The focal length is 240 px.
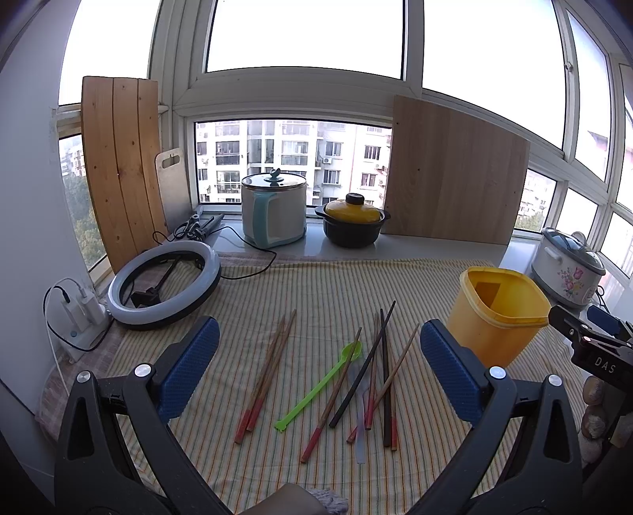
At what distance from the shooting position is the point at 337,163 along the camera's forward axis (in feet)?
2.40

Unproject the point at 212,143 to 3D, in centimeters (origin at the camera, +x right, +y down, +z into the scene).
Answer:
(-33.7, -34.4, 68.4)

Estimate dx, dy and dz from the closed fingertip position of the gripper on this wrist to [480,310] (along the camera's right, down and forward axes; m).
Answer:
(0.184, 0.033, 0.094)

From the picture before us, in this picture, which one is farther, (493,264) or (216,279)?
(493,264)

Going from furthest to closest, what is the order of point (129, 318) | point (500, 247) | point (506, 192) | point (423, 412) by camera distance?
point (500, 247) > point (506, 192) > point (129, 318) > point (423, 412)

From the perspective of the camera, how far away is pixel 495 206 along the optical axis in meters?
0.68

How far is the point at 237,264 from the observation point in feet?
1.68

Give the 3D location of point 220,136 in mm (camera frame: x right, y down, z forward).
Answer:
(-305, -362, 676)

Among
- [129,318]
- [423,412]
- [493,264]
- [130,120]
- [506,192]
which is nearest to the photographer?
[423,412]

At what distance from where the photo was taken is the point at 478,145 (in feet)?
1.94

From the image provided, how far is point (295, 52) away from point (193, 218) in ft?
1.93

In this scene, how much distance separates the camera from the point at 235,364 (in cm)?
30.0

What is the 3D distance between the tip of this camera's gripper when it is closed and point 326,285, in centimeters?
34.8

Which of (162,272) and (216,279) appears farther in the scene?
(162,272)

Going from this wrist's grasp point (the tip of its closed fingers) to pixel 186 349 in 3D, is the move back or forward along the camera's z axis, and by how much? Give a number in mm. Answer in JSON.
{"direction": "back", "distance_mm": 54}

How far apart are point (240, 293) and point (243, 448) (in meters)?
0.28

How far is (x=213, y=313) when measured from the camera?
1.241ft

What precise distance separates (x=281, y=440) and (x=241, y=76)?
0.79 m

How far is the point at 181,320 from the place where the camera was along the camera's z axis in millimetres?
348

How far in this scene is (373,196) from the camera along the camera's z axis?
2.566 ft

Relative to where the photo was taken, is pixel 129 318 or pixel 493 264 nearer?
pixel 129 318

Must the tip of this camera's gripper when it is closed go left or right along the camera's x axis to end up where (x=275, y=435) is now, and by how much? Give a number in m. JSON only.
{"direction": "left", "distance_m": 0.047}

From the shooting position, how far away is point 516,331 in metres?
0.20

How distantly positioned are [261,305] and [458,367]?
0.38 metres

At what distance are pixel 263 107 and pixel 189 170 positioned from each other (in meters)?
0.31

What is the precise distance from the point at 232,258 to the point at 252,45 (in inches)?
24.40

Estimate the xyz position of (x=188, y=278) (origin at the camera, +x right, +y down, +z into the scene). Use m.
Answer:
(-0.249, 0.054, 0.429)
